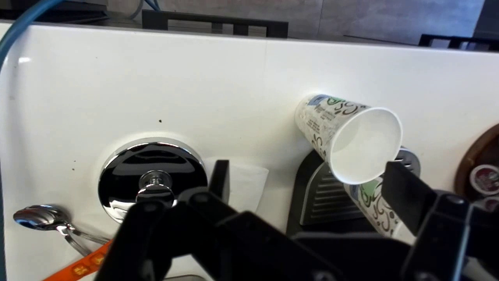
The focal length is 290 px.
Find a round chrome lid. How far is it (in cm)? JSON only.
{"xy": [153, 169], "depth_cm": 34.3}
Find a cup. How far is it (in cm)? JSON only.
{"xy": [352, 131], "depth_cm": 37.2}
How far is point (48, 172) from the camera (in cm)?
32.2
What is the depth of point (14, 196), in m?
0.32
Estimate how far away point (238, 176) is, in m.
0.39
